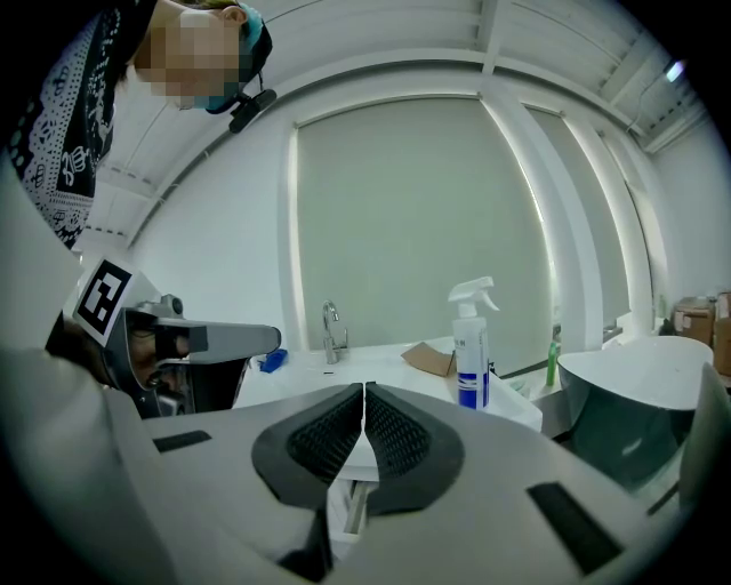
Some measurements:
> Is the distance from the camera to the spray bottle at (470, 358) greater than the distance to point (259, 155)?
no
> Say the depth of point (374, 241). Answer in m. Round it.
0.93m
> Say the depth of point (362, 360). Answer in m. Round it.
0.68m
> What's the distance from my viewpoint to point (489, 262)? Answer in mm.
833mm
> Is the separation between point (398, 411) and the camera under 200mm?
yes
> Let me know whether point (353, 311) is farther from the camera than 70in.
no
